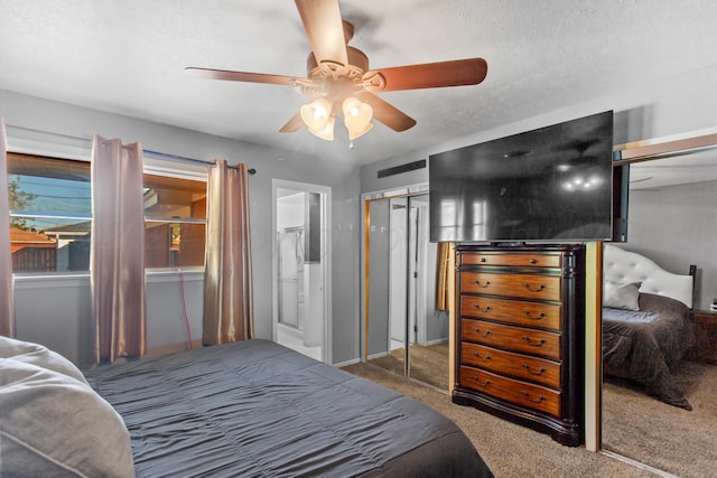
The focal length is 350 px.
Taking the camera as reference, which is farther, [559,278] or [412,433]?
[559,278]

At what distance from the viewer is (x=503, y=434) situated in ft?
8.11

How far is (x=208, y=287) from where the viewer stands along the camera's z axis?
303cm

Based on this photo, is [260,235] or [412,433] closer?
[412,433]

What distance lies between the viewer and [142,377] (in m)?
1.94

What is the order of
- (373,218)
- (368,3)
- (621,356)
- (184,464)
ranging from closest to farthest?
(184,464)
(368,3)
(621,356)
(373,218)

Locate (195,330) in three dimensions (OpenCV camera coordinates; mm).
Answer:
(-1423, 802, 3061)

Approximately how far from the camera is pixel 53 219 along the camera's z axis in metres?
2.60

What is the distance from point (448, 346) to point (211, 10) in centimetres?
306

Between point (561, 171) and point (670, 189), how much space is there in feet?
1.98

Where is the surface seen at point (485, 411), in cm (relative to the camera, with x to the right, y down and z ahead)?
(102, 138, 280)

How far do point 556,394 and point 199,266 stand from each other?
3012 mm

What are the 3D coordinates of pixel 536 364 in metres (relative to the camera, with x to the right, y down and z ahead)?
(1.27, 0.90, 2.50)

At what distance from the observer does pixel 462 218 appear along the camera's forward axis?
9.95 ft

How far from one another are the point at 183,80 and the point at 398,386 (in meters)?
3.09

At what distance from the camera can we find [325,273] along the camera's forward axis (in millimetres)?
3898

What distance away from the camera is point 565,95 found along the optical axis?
7.82ft

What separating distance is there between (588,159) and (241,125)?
2.59 meters

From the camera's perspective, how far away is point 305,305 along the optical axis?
4320 mm

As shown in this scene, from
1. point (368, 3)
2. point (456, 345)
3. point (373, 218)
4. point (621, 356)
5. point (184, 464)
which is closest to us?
point (184, 464)

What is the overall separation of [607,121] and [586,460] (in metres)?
2.11

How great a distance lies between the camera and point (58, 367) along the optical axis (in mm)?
1254

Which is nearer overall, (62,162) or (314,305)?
(62,162)
